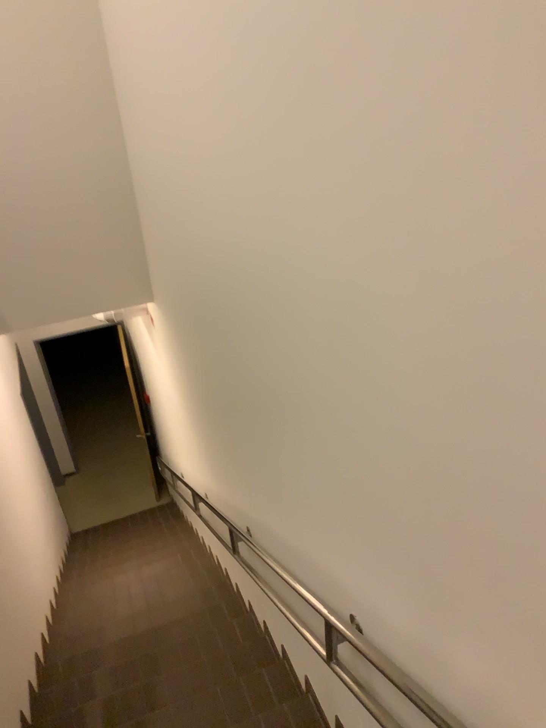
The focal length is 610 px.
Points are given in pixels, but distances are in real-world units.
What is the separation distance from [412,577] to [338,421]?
14.3 inches

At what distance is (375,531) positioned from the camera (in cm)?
134

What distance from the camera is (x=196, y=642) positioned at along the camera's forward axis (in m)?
3.18

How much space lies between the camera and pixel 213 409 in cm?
286

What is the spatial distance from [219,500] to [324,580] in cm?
167

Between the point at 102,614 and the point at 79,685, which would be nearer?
the point at 79,685

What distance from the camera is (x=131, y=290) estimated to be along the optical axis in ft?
12.8

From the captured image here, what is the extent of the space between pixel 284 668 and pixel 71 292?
2457mm

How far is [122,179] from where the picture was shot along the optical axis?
3555mm

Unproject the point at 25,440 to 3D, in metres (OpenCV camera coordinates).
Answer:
(-1.99, 0.69, 4.91)

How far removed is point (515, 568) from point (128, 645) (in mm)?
3032

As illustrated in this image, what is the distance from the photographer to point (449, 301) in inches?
33.3

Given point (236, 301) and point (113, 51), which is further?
point (113, 51)

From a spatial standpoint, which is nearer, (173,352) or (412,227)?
(412,227)

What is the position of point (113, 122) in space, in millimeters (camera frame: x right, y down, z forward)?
(-879, -1300, 3369)

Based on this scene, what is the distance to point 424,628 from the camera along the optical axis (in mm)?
1224

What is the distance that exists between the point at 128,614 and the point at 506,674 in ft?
10.9

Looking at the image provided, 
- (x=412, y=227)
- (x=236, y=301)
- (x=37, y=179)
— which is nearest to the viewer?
(x=412, y=227)

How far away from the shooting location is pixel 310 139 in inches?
44.9

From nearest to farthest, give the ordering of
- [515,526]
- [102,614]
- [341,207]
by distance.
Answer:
[515,526], [341,207], [102,614]

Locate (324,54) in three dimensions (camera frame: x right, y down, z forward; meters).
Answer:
(0.09, -0.50, 1.00)

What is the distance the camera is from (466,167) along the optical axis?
736 mm

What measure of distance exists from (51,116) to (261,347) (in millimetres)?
2205
